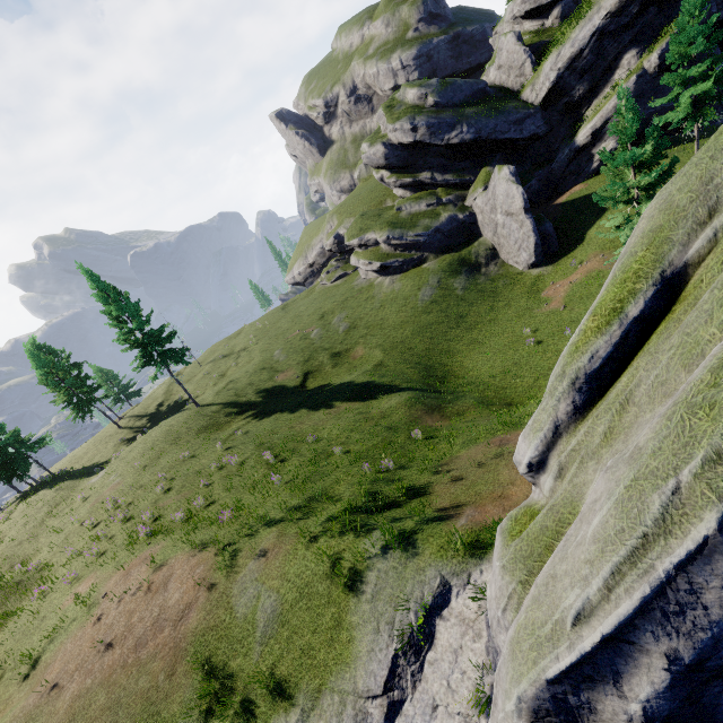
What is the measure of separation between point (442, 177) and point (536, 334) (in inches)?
878

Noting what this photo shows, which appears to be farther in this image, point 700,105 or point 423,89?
point 423,89

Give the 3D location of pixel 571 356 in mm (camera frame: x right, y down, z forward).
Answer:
(2742, -67, 4730)

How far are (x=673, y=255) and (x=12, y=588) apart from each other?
3304 cm

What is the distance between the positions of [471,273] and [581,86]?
1745cm

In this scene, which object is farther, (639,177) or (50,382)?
(50,382)

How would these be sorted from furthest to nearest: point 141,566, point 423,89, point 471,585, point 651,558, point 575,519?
point 423,89
point 141,566
point 471,585
point 575,519
point 651,558

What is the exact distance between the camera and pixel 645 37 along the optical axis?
27.5m

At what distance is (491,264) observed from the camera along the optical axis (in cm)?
3572

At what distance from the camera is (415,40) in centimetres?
5203

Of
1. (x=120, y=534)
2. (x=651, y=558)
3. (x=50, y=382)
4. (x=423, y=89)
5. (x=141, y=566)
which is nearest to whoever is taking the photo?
(x=651, y=558)

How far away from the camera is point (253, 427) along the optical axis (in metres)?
28.3

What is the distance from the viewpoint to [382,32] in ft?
185

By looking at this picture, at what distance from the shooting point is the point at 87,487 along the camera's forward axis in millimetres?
30344

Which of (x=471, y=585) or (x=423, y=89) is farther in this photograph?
(x=423, y=89)

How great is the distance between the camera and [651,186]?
18.4 meters

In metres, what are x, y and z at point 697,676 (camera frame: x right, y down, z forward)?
(2.99, 2.80, 3.22)

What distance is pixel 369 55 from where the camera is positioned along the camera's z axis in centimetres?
5619

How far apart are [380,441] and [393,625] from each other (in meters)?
11.5

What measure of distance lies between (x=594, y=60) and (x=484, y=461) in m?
35.0

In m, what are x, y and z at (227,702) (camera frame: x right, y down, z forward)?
(-3.75, 9.55, 10.13)

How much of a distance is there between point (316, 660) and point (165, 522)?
560 inches

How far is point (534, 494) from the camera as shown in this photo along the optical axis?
18.0 feet
